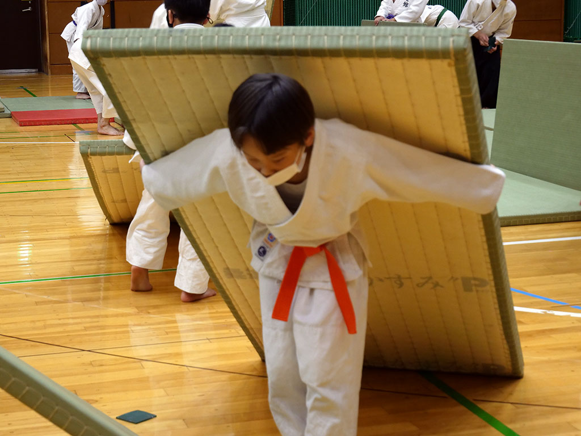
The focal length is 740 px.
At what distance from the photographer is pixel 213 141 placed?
1362mm

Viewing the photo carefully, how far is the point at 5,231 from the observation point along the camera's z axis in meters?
3.39

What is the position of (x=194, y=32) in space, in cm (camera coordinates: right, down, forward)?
(-17, -33, 130)

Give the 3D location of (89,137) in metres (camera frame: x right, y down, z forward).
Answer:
(-1.65, -0.66, 6.07)

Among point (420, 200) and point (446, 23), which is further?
point (446, 23)

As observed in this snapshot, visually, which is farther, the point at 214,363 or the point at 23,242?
the point at 23,242

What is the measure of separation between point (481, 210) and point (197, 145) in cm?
54

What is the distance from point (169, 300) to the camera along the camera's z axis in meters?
2.56

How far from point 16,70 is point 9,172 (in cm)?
823

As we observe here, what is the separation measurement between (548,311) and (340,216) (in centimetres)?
132

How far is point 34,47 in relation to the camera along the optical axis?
478 inches

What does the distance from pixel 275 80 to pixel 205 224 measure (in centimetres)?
58

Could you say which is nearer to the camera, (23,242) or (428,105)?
(428,105)

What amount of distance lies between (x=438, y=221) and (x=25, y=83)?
10036mm

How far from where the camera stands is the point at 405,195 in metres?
1.27

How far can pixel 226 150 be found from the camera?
1.31 m

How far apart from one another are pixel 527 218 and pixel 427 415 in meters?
1.91

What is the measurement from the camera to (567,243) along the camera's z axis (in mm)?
3092

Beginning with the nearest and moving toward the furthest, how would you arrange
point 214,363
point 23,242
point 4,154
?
point 214,363
point 23,242
point 4,154

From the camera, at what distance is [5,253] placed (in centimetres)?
308

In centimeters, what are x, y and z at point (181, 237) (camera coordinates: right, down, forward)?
(-36, 6, 247)

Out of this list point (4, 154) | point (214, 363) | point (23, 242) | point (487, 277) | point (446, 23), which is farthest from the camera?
point (446, 23)

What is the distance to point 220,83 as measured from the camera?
53.6 inches
